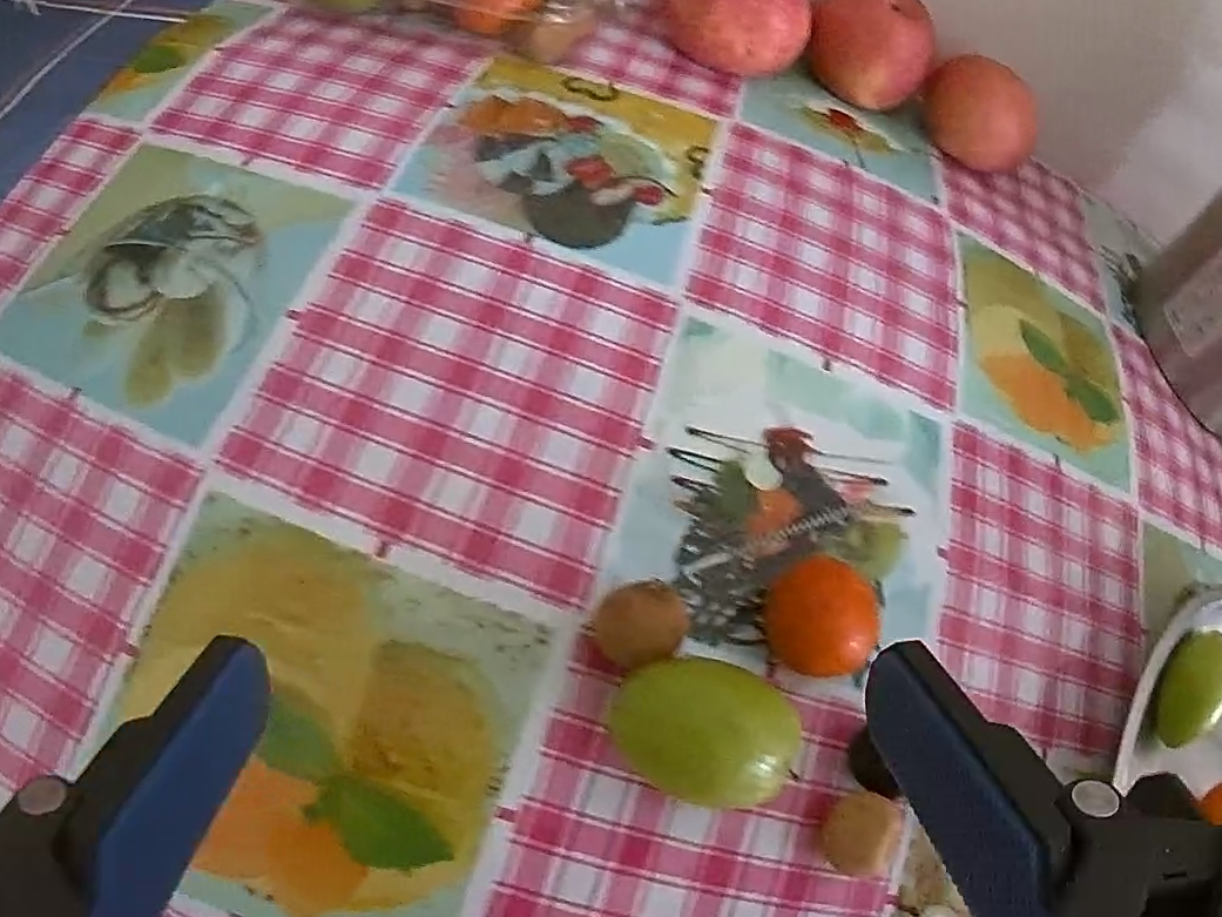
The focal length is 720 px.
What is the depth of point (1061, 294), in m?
0.318
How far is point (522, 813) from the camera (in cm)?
17.7
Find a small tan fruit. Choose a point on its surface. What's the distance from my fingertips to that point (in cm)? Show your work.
Where the fingertips would meet: pixel (559, 618), depth ≈ 13.1 cm
Small tan fruit: pixel (642, 619), depth ≈ 18.7 cm
Ahead = object depth - fingertip depth = 18.7 - 13.1 = 5.6 cm
Right of the fingertips ≈ 2.2 cm
Down from the fingertips ≈ 1.6 cm
Straight-line distance = √(ahead² + right² + down²) = √(5.6² + 2.2² + 1.6²) = 6.2 cm
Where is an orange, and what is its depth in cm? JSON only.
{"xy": [818, 613], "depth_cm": 18.9}
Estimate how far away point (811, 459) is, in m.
0.244
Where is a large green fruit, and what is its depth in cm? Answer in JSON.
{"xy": [714, 735], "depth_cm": 16.3}
